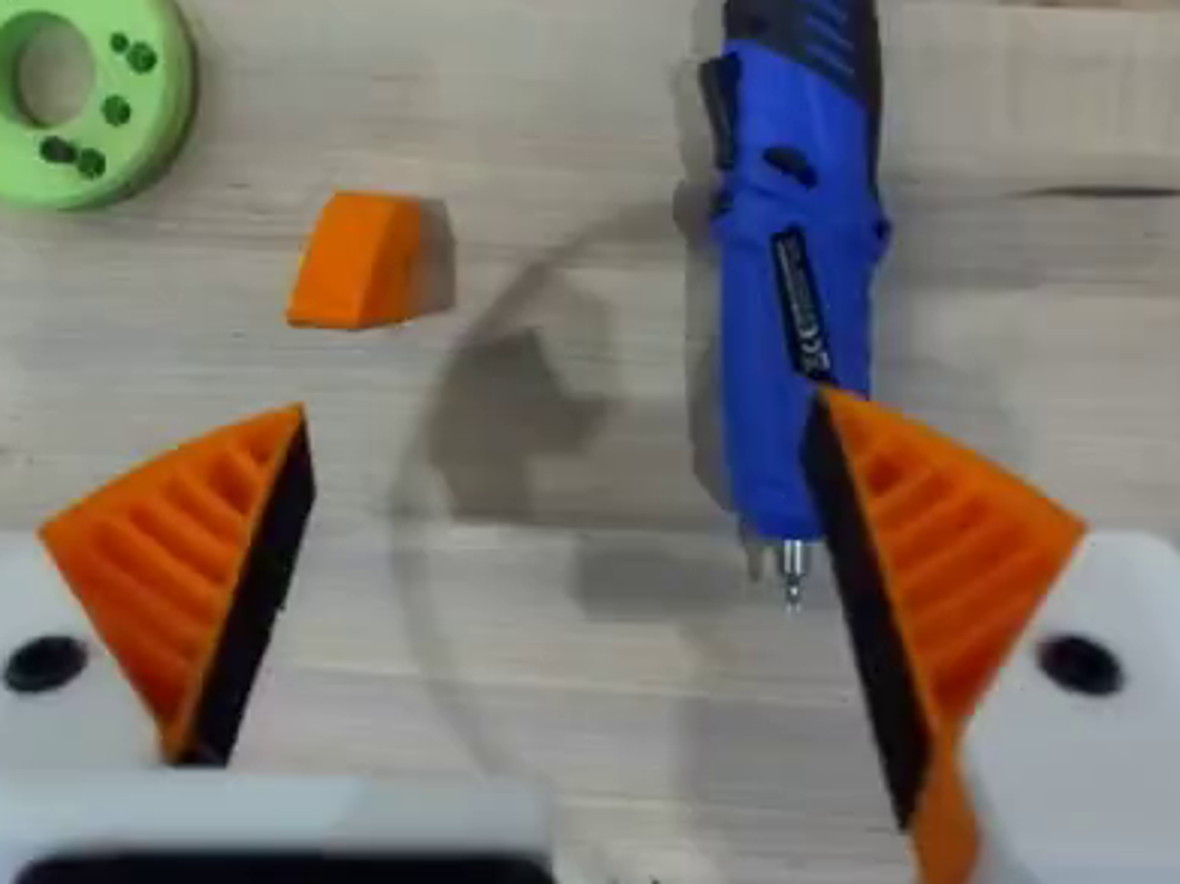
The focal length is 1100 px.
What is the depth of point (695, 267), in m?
0.37
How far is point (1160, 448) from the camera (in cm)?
36.4
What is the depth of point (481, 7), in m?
0.37
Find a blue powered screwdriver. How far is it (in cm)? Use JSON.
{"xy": [795, 85], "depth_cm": 32.6}
